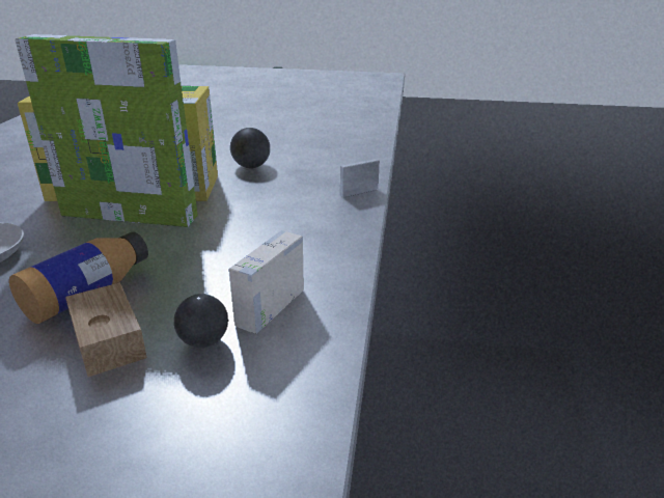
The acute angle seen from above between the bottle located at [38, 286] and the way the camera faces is 35°.
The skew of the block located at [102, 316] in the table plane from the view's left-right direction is 60°.
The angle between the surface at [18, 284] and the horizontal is 89°.
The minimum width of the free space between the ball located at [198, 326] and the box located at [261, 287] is 0.8 cm.
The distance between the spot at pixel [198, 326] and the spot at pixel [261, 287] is 5.9 cm.
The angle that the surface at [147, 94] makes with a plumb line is 0°.
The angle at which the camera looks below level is 30°.
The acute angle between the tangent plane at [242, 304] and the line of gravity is 0°.
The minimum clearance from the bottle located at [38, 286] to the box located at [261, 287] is 12.2 cm.
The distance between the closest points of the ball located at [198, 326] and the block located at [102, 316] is 2.4 cm.
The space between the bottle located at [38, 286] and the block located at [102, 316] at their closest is 0.7 cm.
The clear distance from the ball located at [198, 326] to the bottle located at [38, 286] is 9.4 cm.
